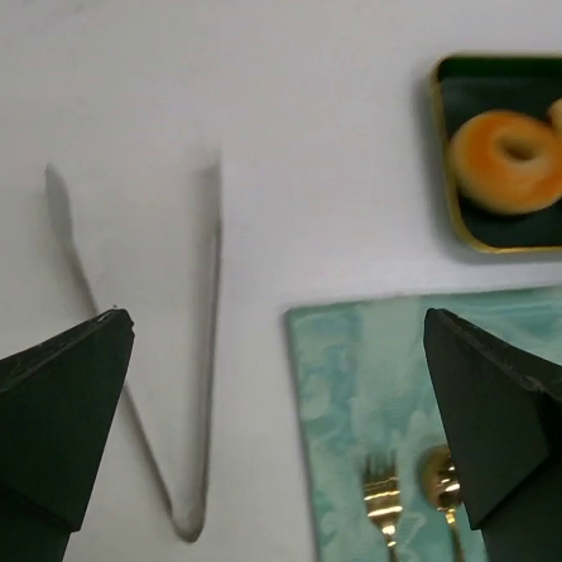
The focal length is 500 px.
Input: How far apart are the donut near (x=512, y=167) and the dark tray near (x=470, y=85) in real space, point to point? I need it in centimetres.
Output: Roughly 11.1 centimetres.
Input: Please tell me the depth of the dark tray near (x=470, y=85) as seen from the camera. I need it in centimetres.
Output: 44.6 centimetres.
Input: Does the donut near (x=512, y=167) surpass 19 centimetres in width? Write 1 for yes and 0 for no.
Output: 0
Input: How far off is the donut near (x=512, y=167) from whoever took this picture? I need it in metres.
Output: 0.379 metres or so.
